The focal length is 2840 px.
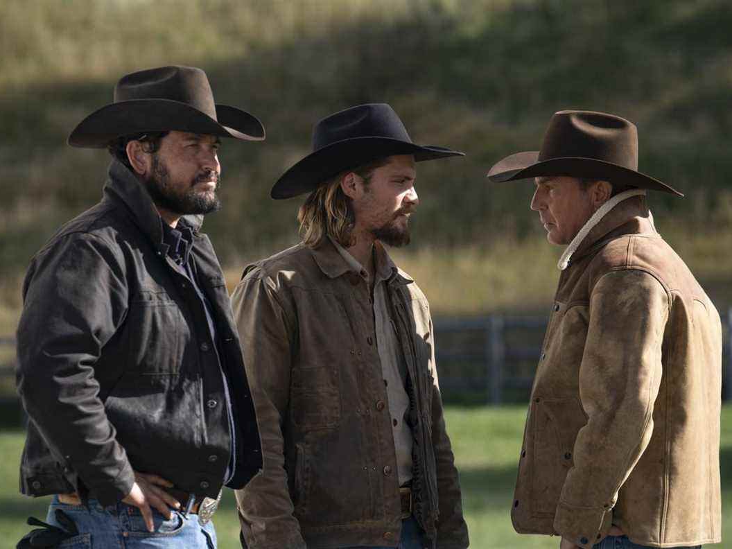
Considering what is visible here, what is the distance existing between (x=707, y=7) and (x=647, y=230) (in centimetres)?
5688

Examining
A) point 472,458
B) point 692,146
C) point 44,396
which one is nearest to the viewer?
point 44,396

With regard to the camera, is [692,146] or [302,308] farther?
[692,146]

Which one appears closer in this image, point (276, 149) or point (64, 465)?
point (64, 465)

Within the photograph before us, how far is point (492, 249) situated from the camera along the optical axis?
1892 inches

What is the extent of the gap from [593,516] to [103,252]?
1488 mm

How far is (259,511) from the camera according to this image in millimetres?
7804

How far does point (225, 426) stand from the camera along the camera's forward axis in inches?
277

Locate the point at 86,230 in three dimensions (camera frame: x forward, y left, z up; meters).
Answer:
(6.76, 0.67, 0.10)

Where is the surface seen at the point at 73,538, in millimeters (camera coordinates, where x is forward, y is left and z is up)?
(6761, 697, -631)

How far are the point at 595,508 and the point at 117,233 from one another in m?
1.43

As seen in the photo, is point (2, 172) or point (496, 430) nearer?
point (496, 430)

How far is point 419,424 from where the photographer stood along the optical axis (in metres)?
8.34

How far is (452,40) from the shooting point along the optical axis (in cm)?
6372

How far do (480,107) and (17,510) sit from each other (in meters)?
39.5

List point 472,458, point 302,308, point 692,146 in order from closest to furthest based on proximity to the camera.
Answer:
point 302,308
point 472,458
point 692,146

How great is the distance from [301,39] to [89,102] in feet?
23.1

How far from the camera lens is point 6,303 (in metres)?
45.6

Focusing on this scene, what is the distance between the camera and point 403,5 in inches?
2601

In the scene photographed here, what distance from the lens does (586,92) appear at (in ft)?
194

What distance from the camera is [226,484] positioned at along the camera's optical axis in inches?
289

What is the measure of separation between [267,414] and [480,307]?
3553 centimetres

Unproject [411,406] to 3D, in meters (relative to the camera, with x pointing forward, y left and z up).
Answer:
(8.43, -0.13, -0.39)
